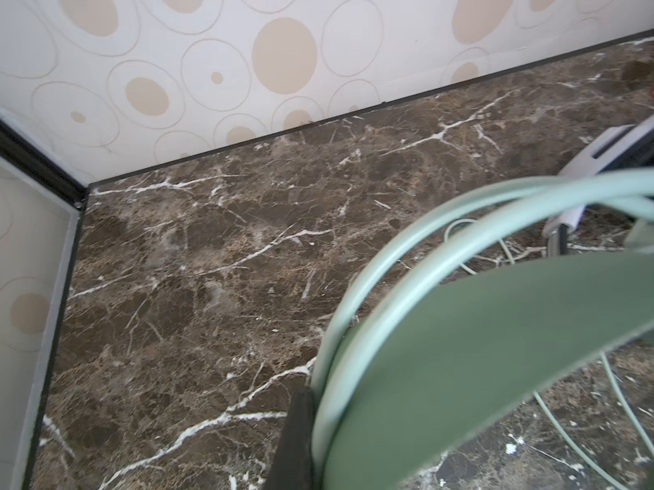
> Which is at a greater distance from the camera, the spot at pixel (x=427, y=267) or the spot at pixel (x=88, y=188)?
the spot at pixel (x=88, y=188)
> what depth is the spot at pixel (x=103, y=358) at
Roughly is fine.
341mm
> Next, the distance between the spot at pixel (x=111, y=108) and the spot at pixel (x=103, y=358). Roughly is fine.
348mm
